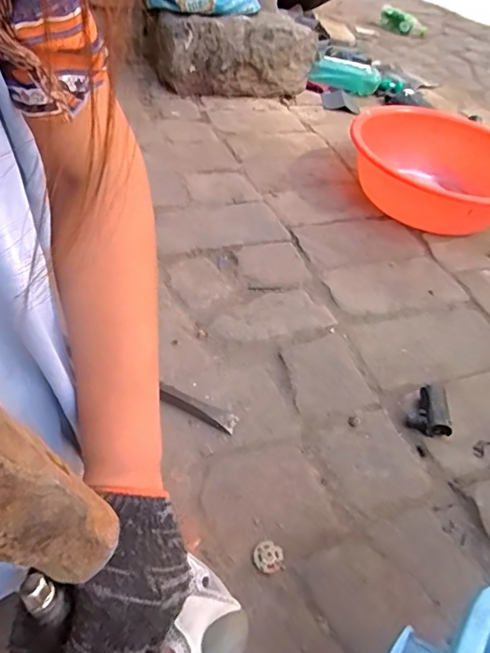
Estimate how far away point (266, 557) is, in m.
0.459
